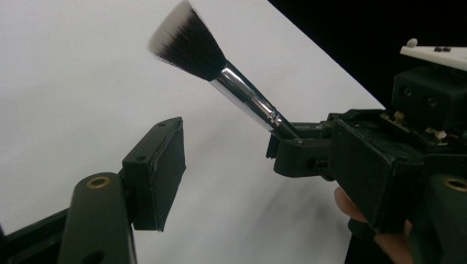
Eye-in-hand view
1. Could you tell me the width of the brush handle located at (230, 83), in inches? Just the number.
0.5
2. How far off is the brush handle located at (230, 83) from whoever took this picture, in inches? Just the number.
4.5
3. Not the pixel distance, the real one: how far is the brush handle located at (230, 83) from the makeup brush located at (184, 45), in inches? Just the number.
1.1
